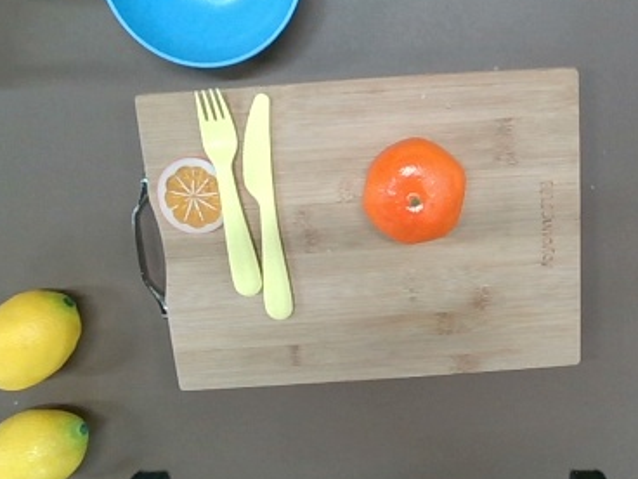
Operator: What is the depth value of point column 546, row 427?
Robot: 55.6 cm
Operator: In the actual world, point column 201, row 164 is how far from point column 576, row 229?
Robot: 29.0 cm
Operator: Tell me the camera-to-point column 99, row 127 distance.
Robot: 53.8 cm
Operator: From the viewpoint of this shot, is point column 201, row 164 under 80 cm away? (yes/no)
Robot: Yes
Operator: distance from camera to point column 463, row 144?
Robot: 49.7 cm
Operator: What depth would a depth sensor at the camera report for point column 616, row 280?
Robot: 52.1 cm
